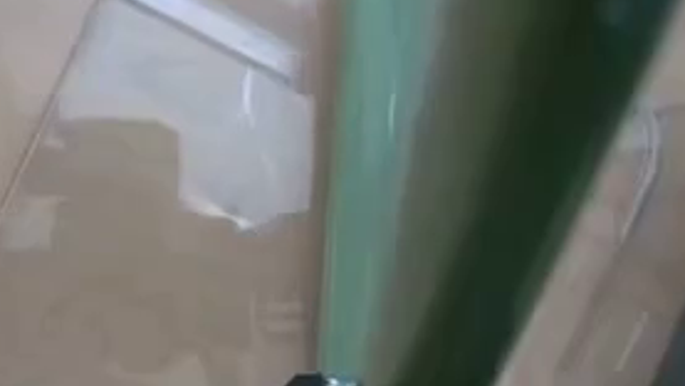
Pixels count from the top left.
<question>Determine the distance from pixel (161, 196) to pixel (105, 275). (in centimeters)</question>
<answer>~2.4 cm</answer>
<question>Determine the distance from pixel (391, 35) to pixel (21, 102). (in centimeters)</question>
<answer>~9.1 cm</answer>
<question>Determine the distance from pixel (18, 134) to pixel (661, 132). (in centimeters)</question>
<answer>~17.4 cm</answer>
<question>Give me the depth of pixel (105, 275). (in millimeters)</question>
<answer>~192 mm</answer>
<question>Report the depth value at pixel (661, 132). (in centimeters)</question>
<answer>~23.7 cm</answer>
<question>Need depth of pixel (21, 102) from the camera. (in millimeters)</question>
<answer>~185 mm</answer>
